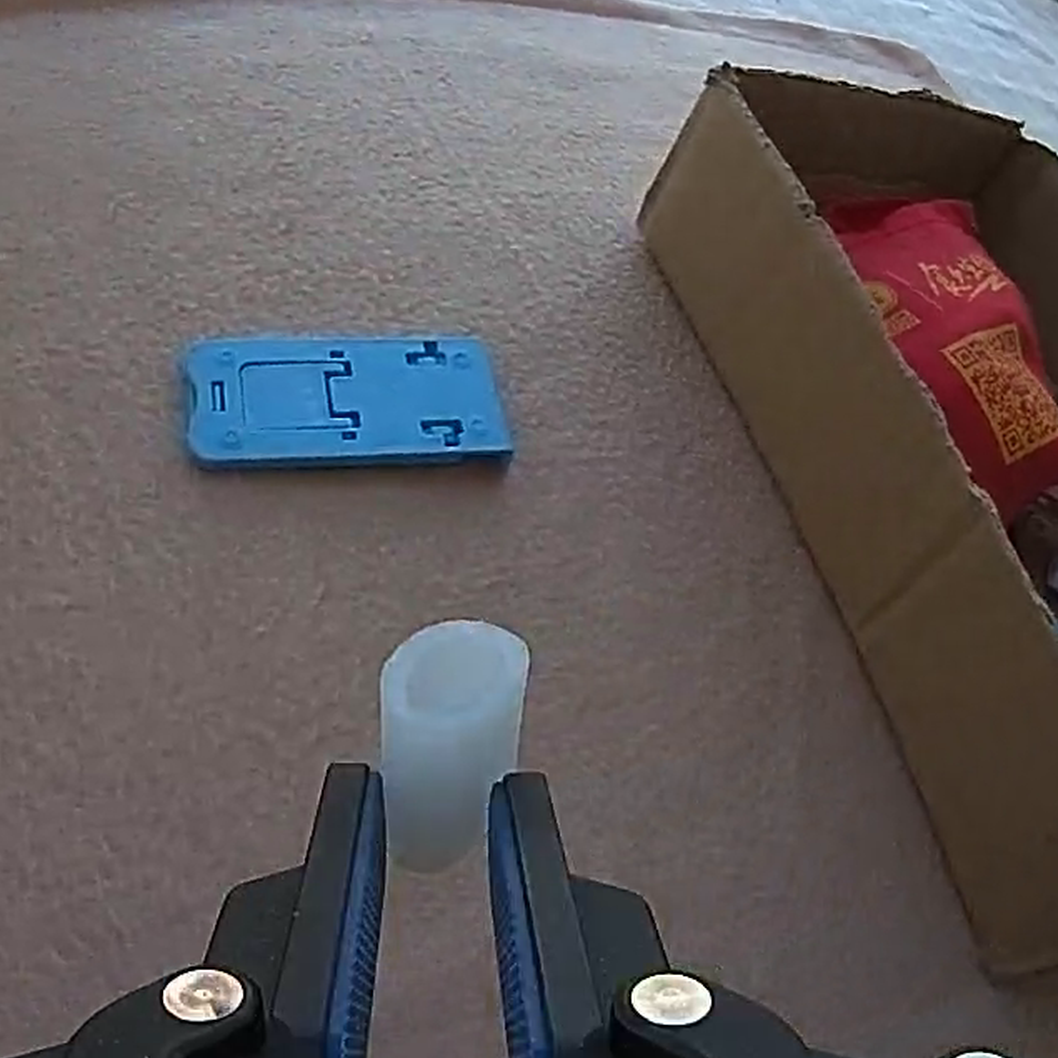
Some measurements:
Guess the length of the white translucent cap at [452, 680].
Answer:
roughly 0.030 meters
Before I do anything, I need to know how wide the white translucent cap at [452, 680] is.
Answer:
roughly 0.016 meters
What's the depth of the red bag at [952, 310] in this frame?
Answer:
roughly 0.255 meters
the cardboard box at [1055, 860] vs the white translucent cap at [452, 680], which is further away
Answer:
the cardboard box
